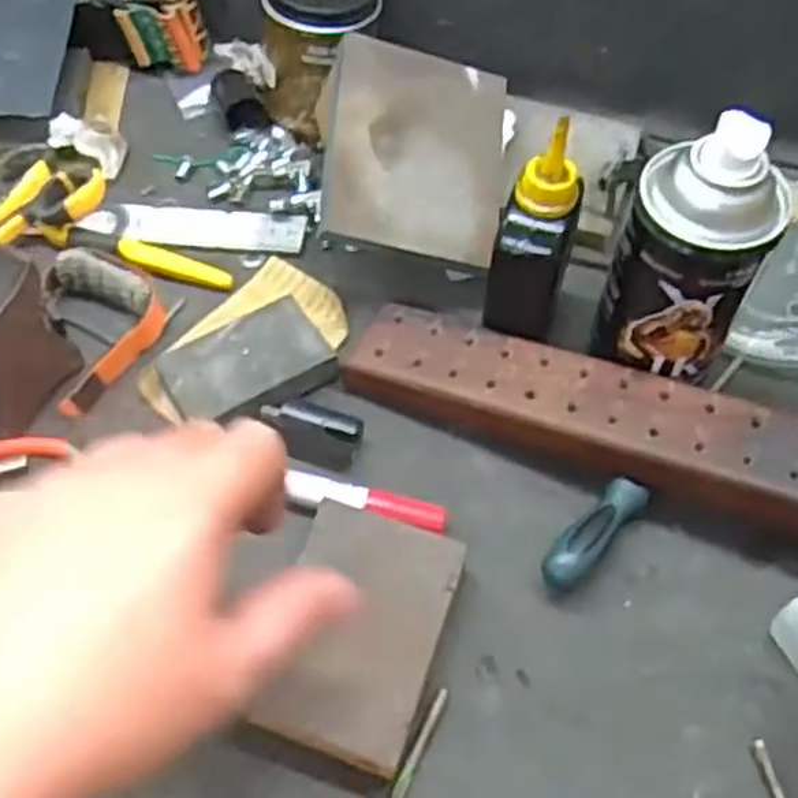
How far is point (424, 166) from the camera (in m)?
0.480
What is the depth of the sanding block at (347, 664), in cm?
39.0
